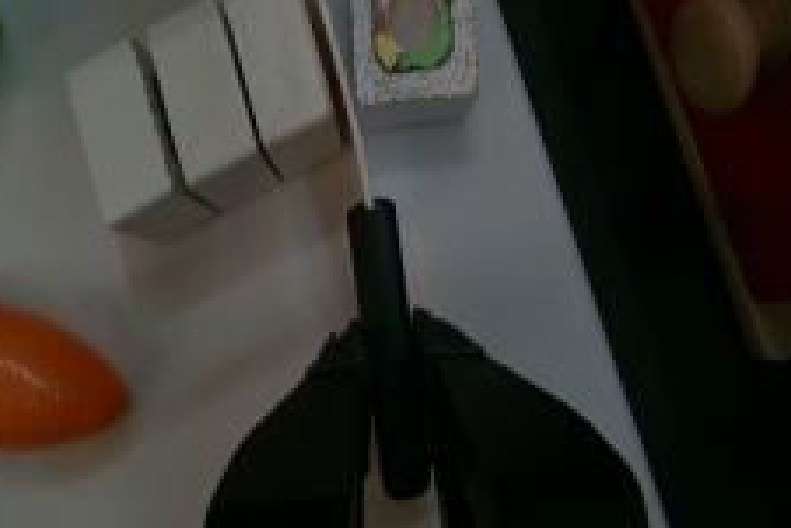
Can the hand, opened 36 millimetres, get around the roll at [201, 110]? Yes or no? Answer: Yes
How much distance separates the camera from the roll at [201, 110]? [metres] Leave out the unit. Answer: 0.161
